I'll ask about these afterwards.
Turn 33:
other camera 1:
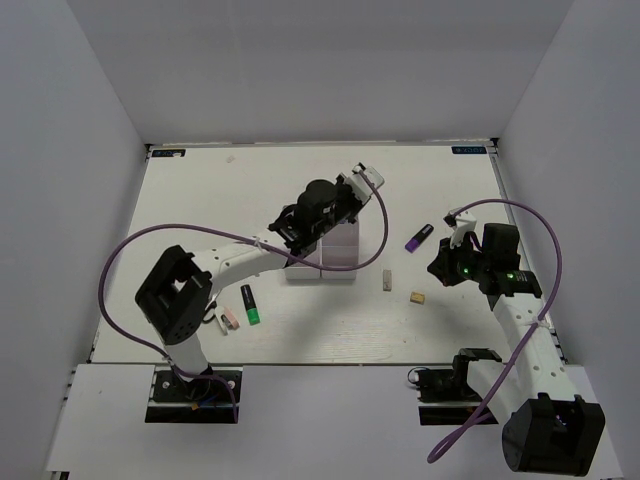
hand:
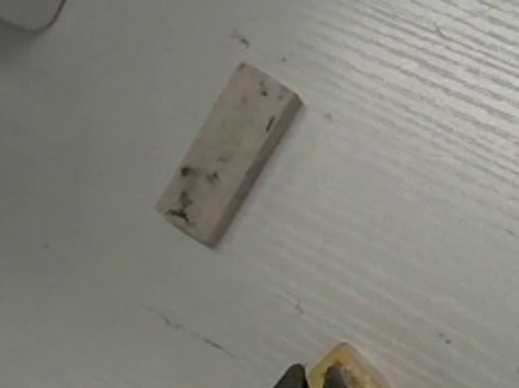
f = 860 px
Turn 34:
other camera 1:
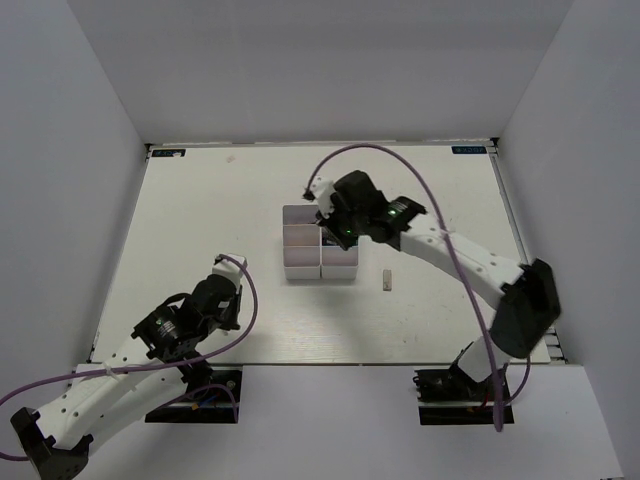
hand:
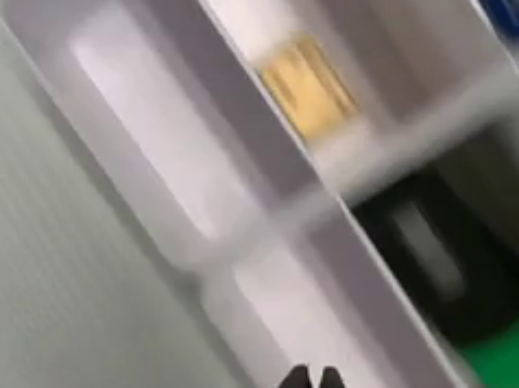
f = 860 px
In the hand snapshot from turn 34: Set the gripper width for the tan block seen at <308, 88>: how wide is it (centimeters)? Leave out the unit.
2
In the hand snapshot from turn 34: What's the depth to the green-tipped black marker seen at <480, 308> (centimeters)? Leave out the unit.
25
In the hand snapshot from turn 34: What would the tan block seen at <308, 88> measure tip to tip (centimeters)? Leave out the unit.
3
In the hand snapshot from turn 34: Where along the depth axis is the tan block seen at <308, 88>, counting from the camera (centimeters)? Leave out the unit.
29
